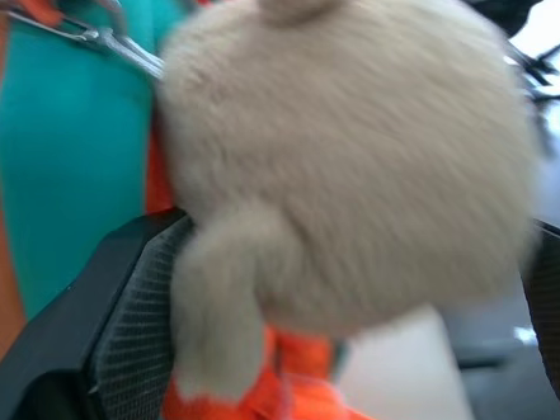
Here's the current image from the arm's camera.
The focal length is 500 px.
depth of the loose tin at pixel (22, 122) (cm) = No loose tin in this image.
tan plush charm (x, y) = (347, 138)
